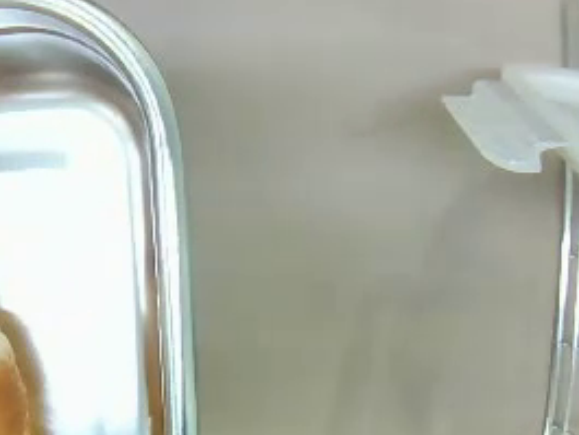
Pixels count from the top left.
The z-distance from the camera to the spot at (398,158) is 32.4 centimetres.
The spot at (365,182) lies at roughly 32.4 centimetres from the camera.
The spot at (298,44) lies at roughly 32.0 centimetres from the camera.
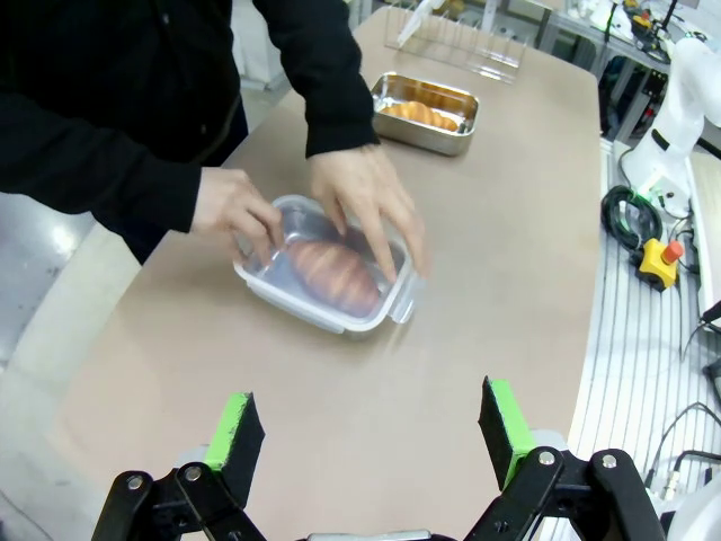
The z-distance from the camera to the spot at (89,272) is 153.2 centimetres.
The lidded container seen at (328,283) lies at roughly 46.3 centimetres from the camera.
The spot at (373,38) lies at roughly 83.8 centimetres from the camera.
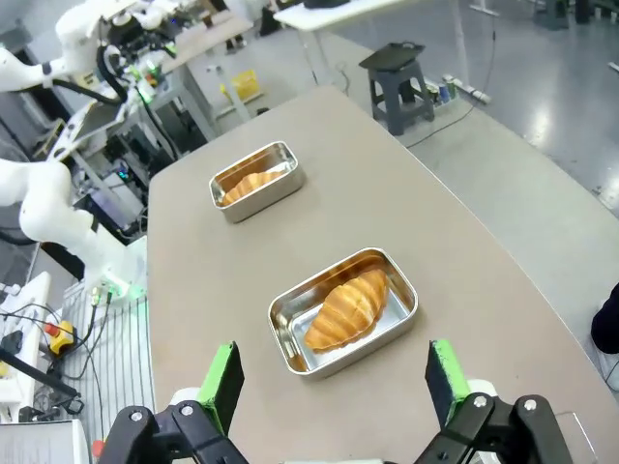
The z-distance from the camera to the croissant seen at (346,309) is 45.3 centimetres.
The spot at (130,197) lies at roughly 233.0 centimetres from the camera.
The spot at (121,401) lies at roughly 68.7 centimetres from the camera.
